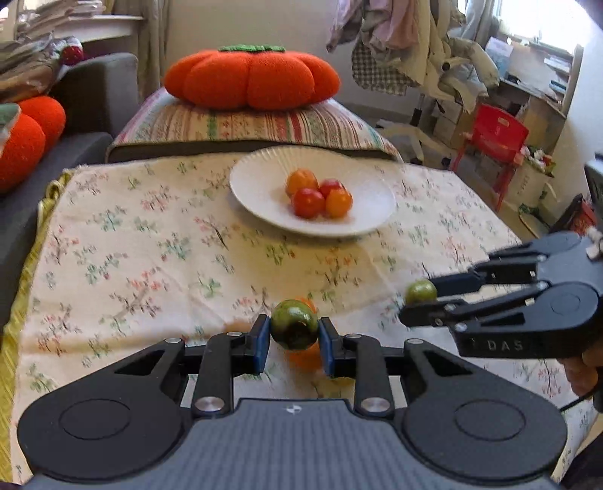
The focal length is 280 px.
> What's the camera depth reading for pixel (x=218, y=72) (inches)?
15.3 inches
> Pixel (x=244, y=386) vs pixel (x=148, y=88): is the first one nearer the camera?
yep
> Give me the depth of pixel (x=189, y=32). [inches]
53.1 inches
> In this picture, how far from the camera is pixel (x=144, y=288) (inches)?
9.6 inches
